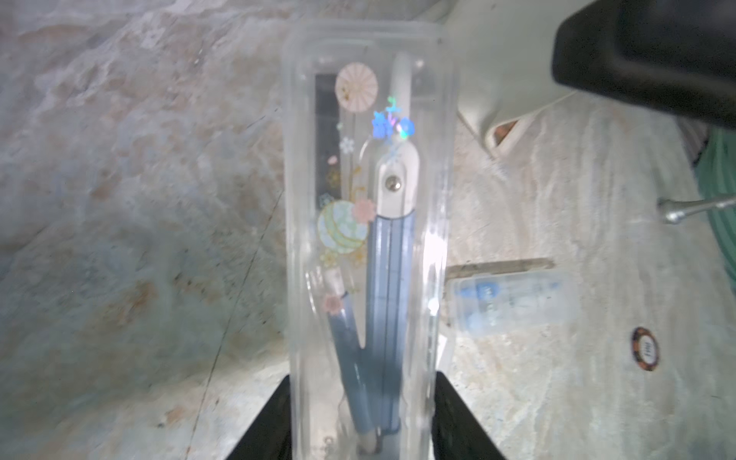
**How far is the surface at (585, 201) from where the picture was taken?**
28.6 cm

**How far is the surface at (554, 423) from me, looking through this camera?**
21.8 cm

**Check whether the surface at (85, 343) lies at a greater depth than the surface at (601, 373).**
no

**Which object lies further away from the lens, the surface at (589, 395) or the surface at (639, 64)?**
the surface at (589, 395)

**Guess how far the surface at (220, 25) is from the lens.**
18.4 cm

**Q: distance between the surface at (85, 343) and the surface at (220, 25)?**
20.4 cm

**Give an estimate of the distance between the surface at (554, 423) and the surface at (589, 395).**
5.1 cm

